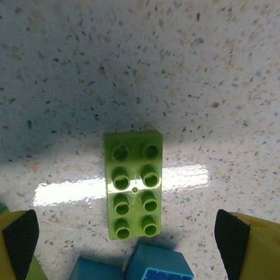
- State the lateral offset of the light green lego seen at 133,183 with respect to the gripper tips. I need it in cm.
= 0.4 to the right
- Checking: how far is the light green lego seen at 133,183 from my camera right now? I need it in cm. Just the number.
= 12.7
